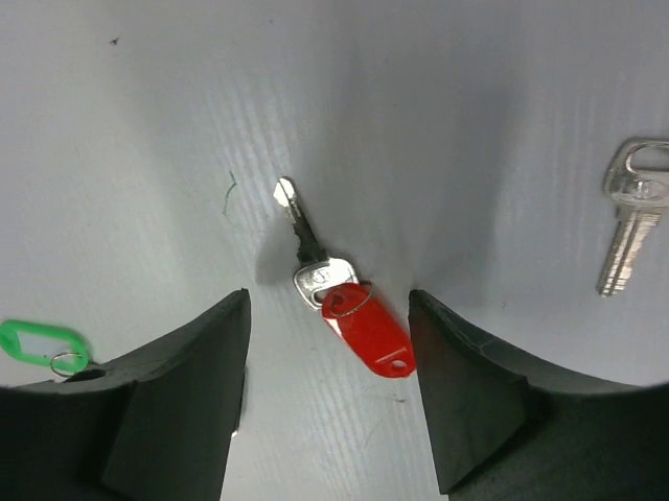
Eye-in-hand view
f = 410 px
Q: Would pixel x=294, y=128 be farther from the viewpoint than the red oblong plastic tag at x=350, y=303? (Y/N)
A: N
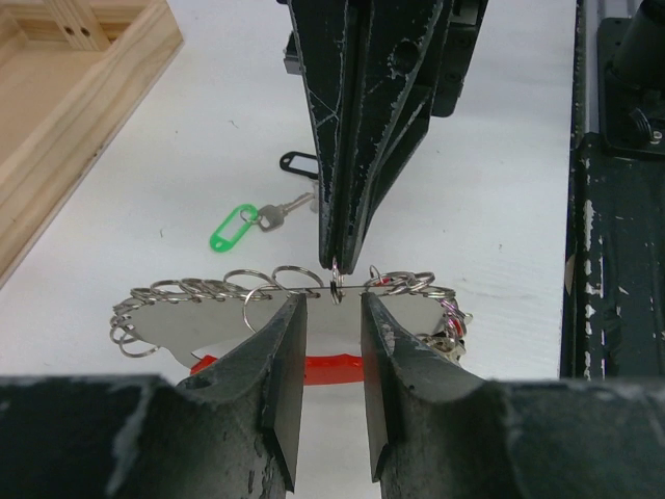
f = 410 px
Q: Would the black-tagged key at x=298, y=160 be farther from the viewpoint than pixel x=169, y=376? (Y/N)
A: Y
